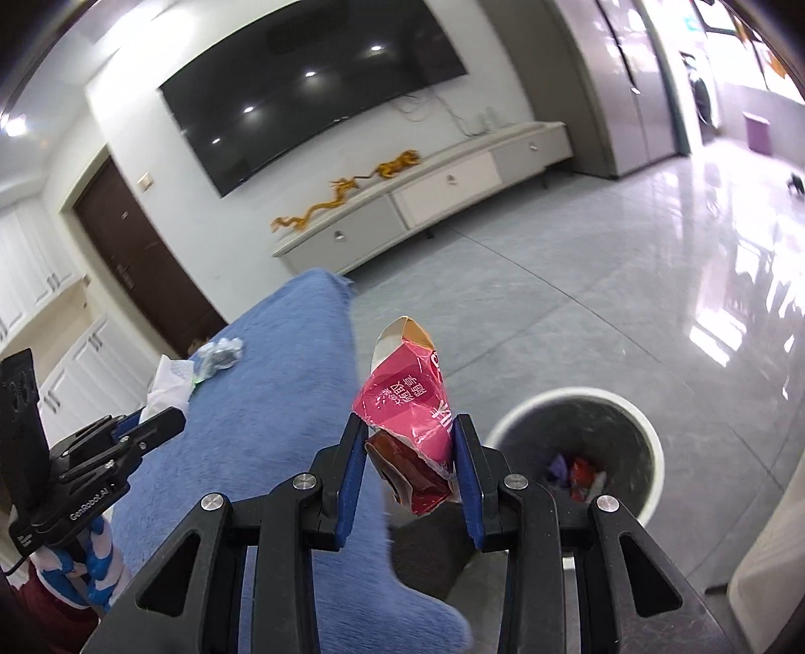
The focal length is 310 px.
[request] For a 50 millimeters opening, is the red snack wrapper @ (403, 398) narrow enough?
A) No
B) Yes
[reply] B)
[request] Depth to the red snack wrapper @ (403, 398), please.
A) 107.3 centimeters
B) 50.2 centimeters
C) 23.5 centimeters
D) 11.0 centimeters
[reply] D)
